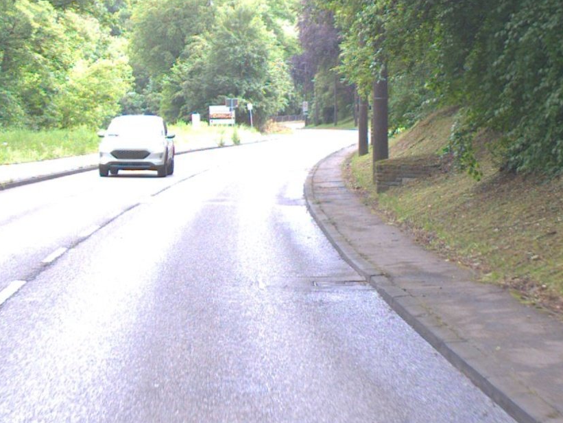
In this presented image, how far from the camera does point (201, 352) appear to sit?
15697mm

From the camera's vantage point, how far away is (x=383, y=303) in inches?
781

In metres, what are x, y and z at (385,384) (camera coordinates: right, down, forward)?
(0.61, 1.01, 13.83)

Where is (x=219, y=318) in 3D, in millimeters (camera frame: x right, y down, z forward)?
(-488, 834, 18567)

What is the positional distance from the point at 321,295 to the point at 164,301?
5.40 feet

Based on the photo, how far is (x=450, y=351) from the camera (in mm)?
15793

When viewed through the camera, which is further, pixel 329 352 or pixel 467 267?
pixel 467 267

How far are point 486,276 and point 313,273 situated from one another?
2429 millimetres

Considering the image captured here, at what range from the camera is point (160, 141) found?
6426cm

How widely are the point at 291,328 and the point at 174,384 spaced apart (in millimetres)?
3840

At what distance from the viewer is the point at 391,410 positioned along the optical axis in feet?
41.3

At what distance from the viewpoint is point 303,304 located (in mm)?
19700

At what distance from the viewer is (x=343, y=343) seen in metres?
16.3

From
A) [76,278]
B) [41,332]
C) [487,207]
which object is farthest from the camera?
[487,207]

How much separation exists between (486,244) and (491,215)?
4287 mm

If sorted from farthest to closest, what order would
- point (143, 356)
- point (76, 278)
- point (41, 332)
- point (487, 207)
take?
point (487, 207)
point (76, 278)
point (41, 332)
point (143, 356)

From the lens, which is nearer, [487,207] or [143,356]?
[143,356]

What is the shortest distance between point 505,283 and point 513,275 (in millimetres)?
598

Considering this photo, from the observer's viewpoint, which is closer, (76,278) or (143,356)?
(143,356)

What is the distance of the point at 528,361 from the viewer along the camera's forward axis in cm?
1429

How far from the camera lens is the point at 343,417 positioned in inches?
484

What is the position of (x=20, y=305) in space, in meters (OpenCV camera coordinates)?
(-2.14, 0.76, 19.27)

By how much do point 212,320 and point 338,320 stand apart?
98 centimetres
